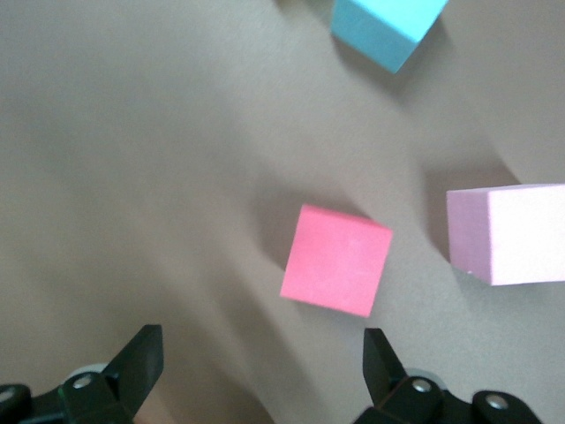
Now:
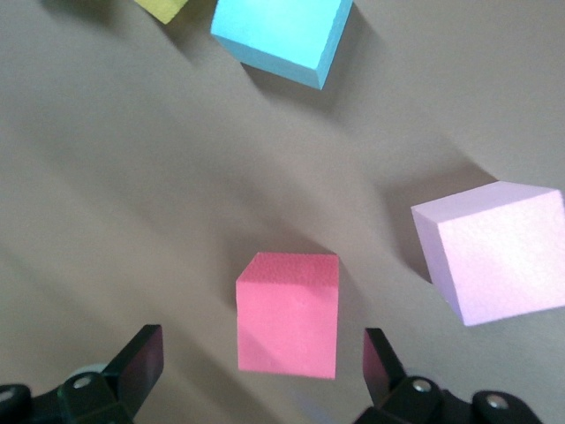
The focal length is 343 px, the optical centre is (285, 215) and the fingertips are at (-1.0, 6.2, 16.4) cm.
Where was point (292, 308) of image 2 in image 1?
[346, 243]
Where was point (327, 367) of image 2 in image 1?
[365, 305]
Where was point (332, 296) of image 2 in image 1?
[384, 239]
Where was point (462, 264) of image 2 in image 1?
[501, 229]
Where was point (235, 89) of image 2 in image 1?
[320, 56]
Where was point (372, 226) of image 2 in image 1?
[409, 201]
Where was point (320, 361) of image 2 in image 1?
[359, 299]
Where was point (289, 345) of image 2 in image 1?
[334, 278]
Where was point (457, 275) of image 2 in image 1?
[496, 238]
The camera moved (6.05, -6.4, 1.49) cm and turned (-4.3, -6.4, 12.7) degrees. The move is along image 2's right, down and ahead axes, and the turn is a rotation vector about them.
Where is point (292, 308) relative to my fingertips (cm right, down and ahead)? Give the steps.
Match in image 1: (346, 243)
Lens distortion: small
Without the rotation = (346, 243) rotated by (4.3, 6.4, -12.7) degrees = (388, 199)
Parallax in y = 199 − 308 = -109 px
Pixels from centre = 199 − 215 = -16 px
Depth = (focal length × move down − pixels from centre × move ahead) ÷ parallax = (343 × (-6.4) − (-16) × 1.49) ÷ (-109) = (-2195.2 − (-23.84)) ÷ (-109) = -2171.36 ÷ (-109) = 19.9 cm
Right of the camera = (x − centre x) × depth ÷ focal length = (292 − 285) × 19.9 ÷ 343 = 0.4 cm
Down from the camera = (y − centre y) × depth ÷ focal length = (308 − 215) × 19.9 ÷ 343 = 5.4 cm
Offset = (right, down, depth) − fingertips = (0.4, 5.4, 19.9) − (-1.0, 6.2, 16.4) = (1.4, -0.8, 3.5) cm
Would closing now pinch that exact spot? no
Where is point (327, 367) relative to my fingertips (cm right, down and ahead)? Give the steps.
Match in image 1: (365, 305)
Lens distortion: small
Without the rotation = (365, 305) rotated by (4.3, 6.4, -12.7) degrees = (420, 257)
Parallax in y = 257 − 367 = -110 px
Pixels from centre = 257 − 215 = 42 px
Depth = (focal length × move down − pixels from centre × move ahead) ÷ parallax = (343 × (-6.4) − 42 × 1.49) ÷ (-110) = (-2195.2 − 62.58) ÷ (-110) = -2257.78 ÷ (-110) = 20.5 cm
Right of the camera = (x − centre x) × depth ÷ focal length = (327 − 285) × 20.5 ÷ 343 = 2.5 cm
Down from the camera = (y − centre y) × depth ÷ focal length = (367 − 215) × 20.5 ÷ 343 = 9.1 cm
Offset = (right, down, depth) − fingertips = (2.5, 9.1, 20.5) − (-1.0, 6.2, 16.4) = (3.5, 2.9, 4.1) cm
Would closing now pinch that exact spot? no
